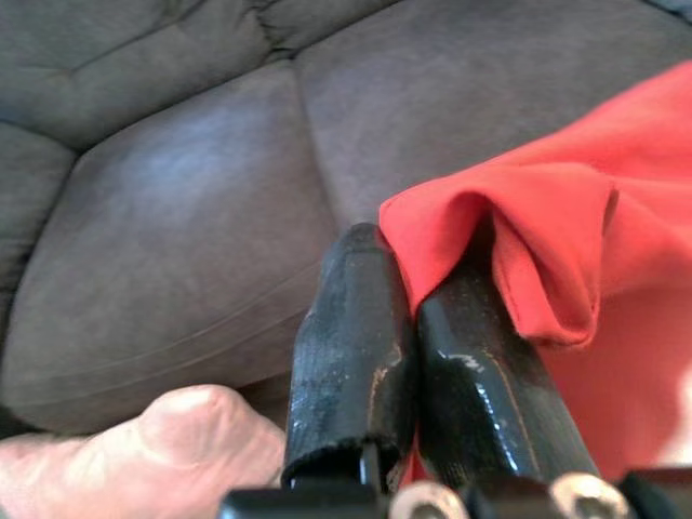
[request] How far into the scene is the spot at (x=410, y=262), counting from the camera?
[reply] approximately 6.6 centimetres
[request] Where along the depth axis is the spot at (x=25, y=324), counting from the camera?
[reply] approximately 60.6 centimetres
[request] Camera distance of the spot at (x=161, y=479)?
[reply] approximately 59.4 centimetres
[request] The spot at (x=134, y=447) vs the spot at (x=121, y=82): is the first one nearer the camera?
[reply] yes
[request] Say the depth of the spot at (x=366, y=256).
[reply] approximately 6.7 centimetres
